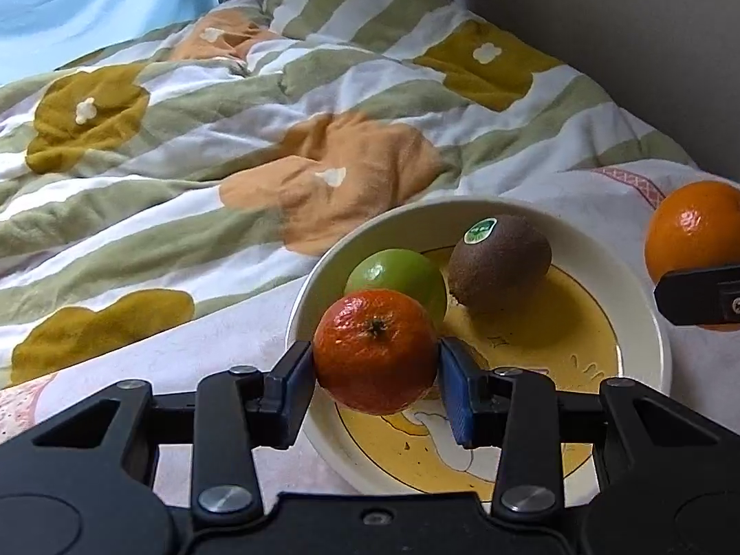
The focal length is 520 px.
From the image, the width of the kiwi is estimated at 48 millimetres.
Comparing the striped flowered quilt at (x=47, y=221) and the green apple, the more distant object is the striped flowered quilt.
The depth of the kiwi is 272 millimetres.
